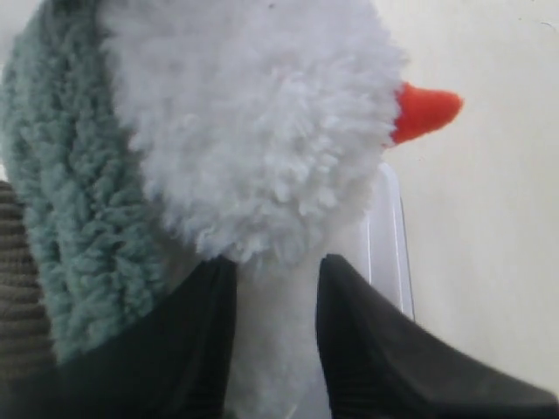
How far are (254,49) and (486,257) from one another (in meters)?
0.182

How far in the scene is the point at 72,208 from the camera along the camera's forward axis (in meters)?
0.105

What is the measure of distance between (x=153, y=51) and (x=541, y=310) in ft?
0.671

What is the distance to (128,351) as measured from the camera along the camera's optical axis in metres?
0.067

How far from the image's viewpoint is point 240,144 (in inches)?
4.25

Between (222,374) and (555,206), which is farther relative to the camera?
(555,206)

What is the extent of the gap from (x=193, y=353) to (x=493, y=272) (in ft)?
0.652

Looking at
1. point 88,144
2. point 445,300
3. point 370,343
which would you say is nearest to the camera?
point 370,343

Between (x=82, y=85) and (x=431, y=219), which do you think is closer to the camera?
(x=82, y=85)

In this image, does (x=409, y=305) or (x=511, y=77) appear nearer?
(x=409, y=305)

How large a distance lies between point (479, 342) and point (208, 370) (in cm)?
16.0

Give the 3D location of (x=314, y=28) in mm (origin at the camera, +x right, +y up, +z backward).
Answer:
(9, 41, -109)

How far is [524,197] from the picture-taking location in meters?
0.248

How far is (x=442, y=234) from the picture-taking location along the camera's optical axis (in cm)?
24.5

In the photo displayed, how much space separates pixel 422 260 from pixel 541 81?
174mm

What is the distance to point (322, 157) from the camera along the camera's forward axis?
0.107 metres

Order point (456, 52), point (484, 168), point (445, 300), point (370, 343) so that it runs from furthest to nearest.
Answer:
point (456, 52) > point (484, 168) > point (445, 300) > point (370, 343)

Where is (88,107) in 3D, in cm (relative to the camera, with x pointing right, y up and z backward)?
(-4.6, 2.0, -10.6)

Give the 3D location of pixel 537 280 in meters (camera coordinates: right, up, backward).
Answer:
(0.128, -0.045, -0.215)

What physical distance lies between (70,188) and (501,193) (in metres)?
0.235

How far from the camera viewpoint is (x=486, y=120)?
0.297 m

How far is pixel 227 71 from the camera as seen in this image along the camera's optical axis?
10.7cm

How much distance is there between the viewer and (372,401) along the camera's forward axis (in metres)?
0.064
